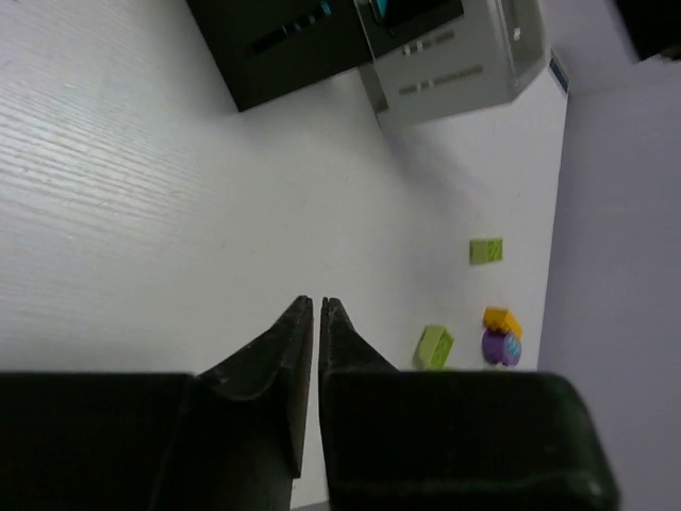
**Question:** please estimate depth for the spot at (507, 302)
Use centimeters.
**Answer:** 63.6

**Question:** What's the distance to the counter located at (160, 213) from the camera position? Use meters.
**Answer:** 0.267

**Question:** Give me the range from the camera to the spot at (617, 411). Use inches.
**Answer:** 26.8

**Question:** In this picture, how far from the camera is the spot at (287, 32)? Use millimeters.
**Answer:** 235

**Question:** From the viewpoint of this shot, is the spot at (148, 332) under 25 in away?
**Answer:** Yes

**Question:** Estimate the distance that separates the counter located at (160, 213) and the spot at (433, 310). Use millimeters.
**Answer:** 335

